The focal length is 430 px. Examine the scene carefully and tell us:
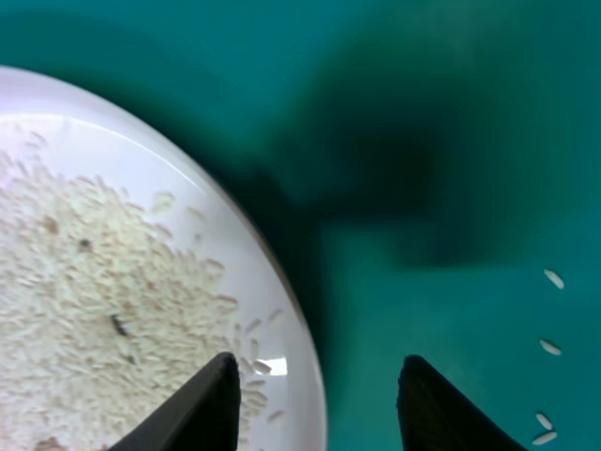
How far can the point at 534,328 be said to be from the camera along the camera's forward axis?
0.119 meters

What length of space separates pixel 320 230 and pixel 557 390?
8.4 centimetres

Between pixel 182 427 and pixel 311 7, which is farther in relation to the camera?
pixel 311 7

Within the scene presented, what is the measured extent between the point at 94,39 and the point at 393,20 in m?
0.086

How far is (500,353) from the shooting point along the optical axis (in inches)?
4.86

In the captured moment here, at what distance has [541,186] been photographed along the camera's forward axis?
0.109m

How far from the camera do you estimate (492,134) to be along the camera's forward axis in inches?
4.29

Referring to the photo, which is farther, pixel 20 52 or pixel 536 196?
pixel 20 52

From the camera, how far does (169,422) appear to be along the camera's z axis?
6.5cm

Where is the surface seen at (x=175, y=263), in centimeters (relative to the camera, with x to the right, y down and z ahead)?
(-3.7, 1.1, 13.0)

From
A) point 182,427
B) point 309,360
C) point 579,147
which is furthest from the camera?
point 309,360

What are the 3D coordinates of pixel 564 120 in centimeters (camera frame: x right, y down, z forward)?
(6.6, -2.6, 10.4)

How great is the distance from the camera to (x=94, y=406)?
0.154m

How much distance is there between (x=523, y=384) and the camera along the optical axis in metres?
0.124

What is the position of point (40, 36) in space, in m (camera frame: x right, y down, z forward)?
(-0.078, -0.057, 0.130)

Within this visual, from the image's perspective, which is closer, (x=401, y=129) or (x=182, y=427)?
(x=182, y=427)

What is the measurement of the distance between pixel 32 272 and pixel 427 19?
143 millimetres

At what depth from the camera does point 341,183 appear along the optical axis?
12.1 cm

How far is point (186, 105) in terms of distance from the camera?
126 mm

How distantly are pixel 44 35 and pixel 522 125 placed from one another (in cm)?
13.9

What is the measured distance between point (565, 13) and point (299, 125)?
0.071 meters

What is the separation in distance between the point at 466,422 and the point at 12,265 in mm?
147

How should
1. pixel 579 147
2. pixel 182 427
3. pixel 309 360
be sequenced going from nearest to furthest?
pixel 182 427, pixel 579 147, pixel 309 360
